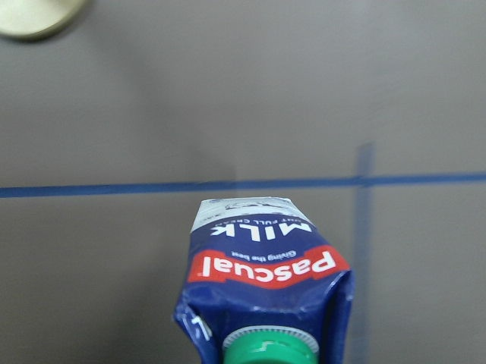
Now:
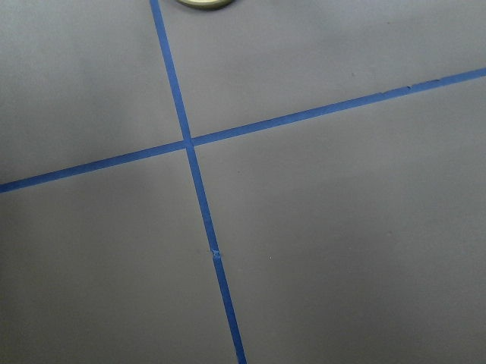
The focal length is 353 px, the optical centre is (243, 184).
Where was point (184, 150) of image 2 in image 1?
out of view
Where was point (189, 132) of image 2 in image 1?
out of view
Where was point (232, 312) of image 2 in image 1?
out of view
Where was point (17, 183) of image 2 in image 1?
out of view
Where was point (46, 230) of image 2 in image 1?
out of view
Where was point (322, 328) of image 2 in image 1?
out of view
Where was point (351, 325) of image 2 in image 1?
out of view
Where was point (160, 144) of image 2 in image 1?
out of view
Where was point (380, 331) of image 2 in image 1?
out of view
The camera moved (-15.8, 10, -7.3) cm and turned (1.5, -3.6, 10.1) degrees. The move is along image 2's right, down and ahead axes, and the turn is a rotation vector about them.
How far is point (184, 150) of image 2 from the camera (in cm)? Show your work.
In image 1: out of view, so can't triangulate
Estimated depth ≈ 41.2 cm
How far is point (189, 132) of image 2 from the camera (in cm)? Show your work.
In image 1: out of view, so can't triangulate
Estimated depth ≈ 41.2 cm
